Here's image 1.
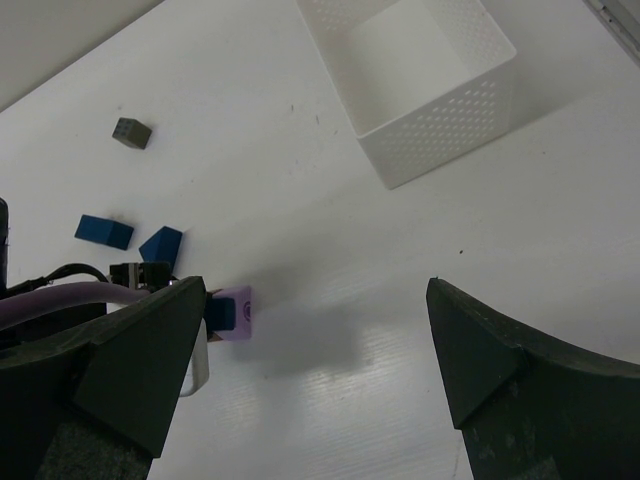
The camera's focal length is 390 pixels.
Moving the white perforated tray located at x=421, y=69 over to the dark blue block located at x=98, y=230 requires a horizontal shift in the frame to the left.
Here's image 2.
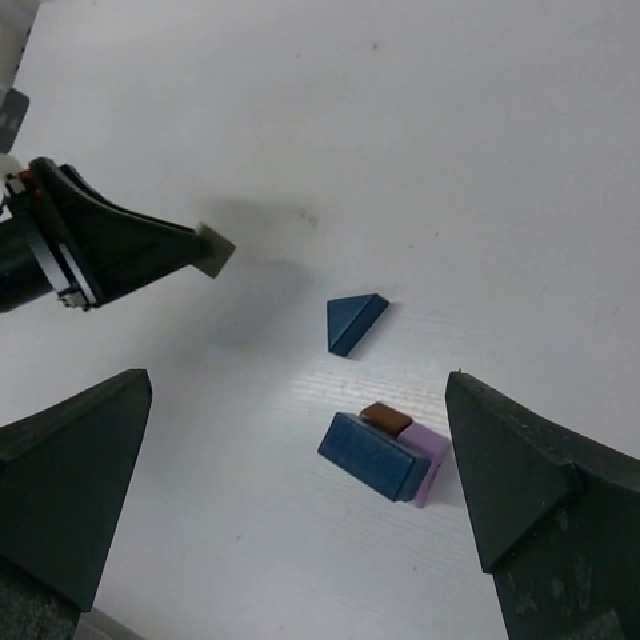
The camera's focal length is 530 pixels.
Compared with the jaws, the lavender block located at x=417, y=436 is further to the right in the image.
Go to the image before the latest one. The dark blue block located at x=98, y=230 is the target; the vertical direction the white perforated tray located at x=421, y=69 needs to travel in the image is down.
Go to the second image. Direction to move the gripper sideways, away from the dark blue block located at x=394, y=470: left.
